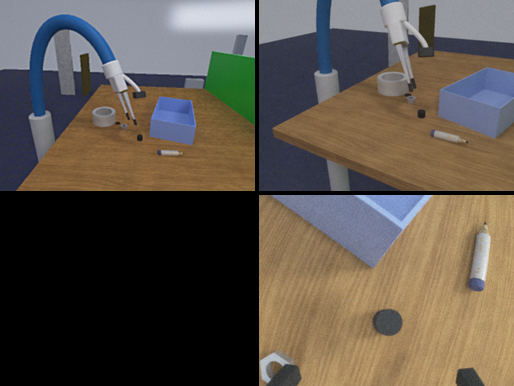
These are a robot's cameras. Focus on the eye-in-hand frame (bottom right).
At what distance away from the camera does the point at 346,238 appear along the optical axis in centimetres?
13.5

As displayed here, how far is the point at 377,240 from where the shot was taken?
0.110m

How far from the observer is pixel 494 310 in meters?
0.187

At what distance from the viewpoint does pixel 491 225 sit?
0.204 m

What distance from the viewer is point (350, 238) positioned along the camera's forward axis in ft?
0.430

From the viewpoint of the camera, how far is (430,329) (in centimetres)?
16.5

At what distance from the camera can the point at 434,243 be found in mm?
178

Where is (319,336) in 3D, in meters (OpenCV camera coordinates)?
(-0.054, 0.036, 0.141)

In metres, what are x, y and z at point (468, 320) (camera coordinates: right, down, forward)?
(0.084, 0.030, 0.176)

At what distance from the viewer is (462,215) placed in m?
0.193

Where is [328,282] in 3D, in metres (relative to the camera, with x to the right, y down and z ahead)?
(-0.048, -0.007, 0.149)

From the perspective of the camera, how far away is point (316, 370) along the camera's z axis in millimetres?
137
